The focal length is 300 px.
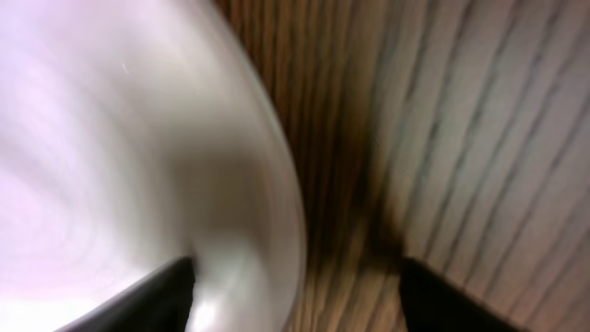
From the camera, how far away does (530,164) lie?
81 millimetres

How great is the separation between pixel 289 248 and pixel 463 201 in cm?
5.5

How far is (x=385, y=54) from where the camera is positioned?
0.069 m

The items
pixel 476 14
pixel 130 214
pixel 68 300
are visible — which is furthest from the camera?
pixel 68 300

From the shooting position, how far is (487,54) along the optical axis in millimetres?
68

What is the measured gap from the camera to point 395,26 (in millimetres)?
66

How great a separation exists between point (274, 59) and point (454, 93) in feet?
0.145

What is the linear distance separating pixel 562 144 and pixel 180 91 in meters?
0.100

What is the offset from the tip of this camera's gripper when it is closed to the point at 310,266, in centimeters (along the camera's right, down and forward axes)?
(0.6, 0.0, 0.7)

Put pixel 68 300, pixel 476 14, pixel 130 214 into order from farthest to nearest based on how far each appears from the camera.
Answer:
pixel 68 300
pixel 130 214
pixel 476 14

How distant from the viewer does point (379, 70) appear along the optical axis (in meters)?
0.070

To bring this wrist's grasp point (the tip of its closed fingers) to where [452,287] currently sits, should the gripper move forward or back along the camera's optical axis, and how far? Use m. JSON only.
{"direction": "back", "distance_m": 0.025}

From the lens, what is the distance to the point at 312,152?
81 millimetres

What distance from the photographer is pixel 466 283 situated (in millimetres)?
103

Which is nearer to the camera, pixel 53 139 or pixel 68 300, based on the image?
pixel 53 139

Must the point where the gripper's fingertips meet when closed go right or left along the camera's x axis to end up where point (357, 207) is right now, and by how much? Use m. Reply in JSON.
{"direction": "right", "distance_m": 0.020}

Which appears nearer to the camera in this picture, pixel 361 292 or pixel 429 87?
pixel 429 87

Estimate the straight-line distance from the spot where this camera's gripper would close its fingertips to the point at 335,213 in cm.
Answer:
2.4

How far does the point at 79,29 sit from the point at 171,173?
0.133 ft

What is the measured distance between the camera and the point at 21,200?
0.091 meters

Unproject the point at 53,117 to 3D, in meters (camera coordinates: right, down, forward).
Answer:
(-0.063, -0.012, 0.078)

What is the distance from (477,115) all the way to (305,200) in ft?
0.166

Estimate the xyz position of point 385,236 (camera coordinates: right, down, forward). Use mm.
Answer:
(30, 23, 95)

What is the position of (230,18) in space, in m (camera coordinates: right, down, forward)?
(-0.014, -0.033, 0.067)

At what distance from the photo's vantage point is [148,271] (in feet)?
0.341

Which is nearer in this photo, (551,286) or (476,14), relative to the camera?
(476,14)
